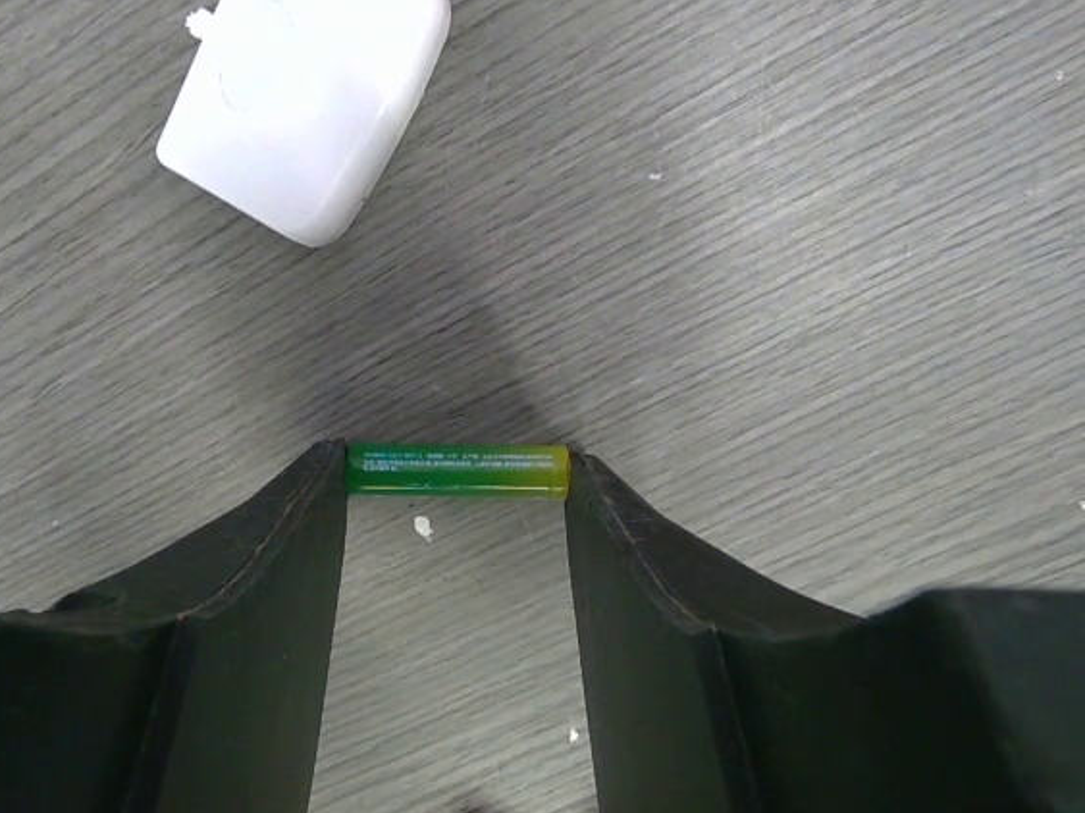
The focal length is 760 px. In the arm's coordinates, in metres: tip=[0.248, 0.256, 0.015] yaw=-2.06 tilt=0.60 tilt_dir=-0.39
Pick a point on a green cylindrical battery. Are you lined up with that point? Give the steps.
Green cylindrical battery: pixel (380, 469)
Going straight down, the gripper lands at: (457, 471)
Offset right in the image ≈ -0.014 m
Offset up in the image ≈ 0.003 m
Image right, in the arm's axes = (cos(yaw), sin(yaw)) = (cos(-2.06), sin(-2.06)) = (-0.470, -0.883)
Image up, in the arm's axes = (-sin(yaw), cos(yaw)) = (0.883, -0.470)
Move = offset right × image right + offset up × image up = -0.014 × (-0.470, -0.883) + 0.003 × (0.883, -0.470) = (0.009, 0.011) m
Target = tip + move = (0.248, 0.256) + (0.009, 0.011) = (0.257, 0.267) m
Length of the move = √(0.009² + 0.011²) = 0.014 m
Lined up (within 0.02 m)? 0.014 < 0.02, so yes
